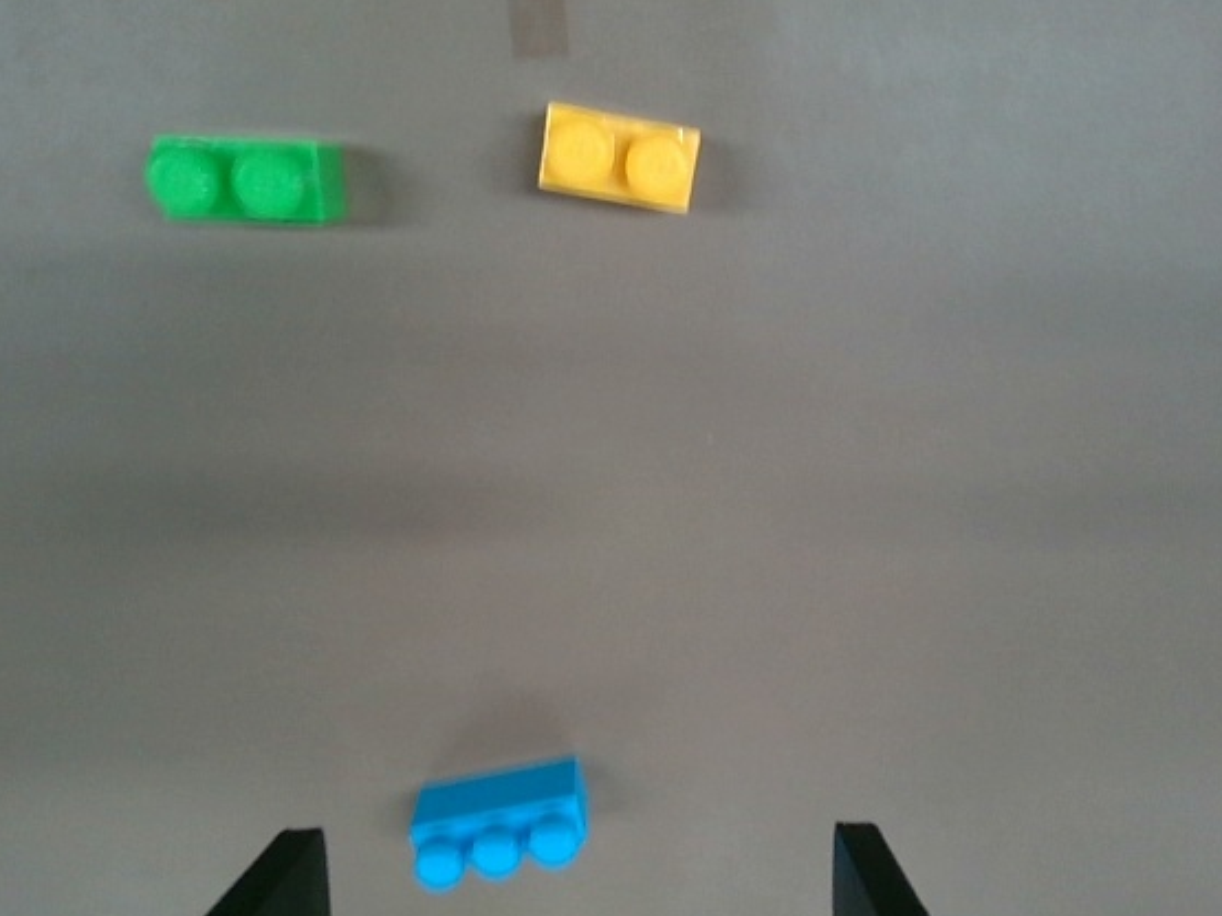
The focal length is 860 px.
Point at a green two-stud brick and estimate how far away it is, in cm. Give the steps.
Location: (203, 179)
Edges: (245, 220), (248, 139)
Size in the image = √((248 − 245)² + (220 − 139)²) = 81 px
Physical size ≈ 3.0 cm
Distance from the camera = focal length × physical size / size in the image = 860 × 3.0 / 81 = 31.9 cm
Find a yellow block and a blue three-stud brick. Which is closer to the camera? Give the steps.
Yellow block: at (599, 155), depth ≈ 33.2 cm
Blue three-stud brick: at (492, 818), depth ≈ 46.9 cm
Comparison: 33.2 < 46.9
Answer: yellow block
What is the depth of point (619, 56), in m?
0.362
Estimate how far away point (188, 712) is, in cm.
47.2
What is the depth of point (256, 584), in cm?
44.5
